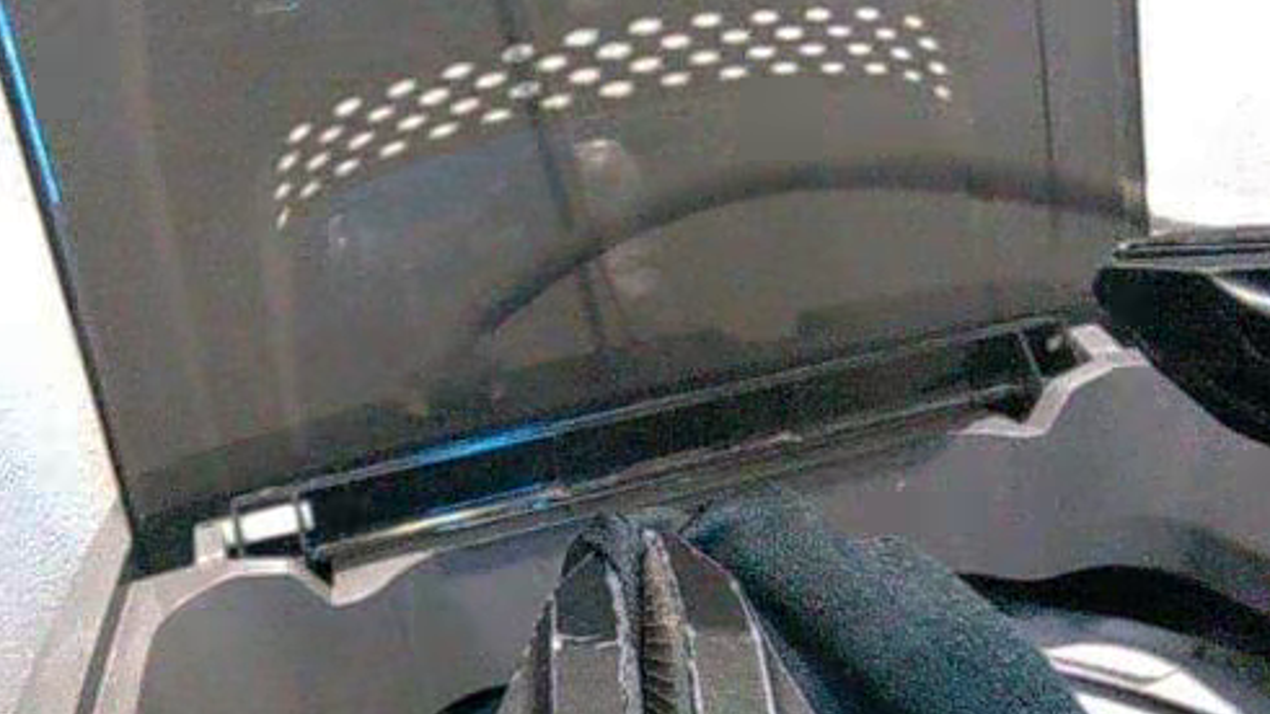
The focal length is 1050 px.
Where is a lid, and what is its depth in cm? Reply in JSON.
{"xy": [435, 138], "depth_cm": 38.7}
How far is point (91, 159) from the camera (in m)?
0.361
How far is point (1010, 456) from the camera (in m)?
0.419
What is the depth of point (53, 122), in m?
0.355
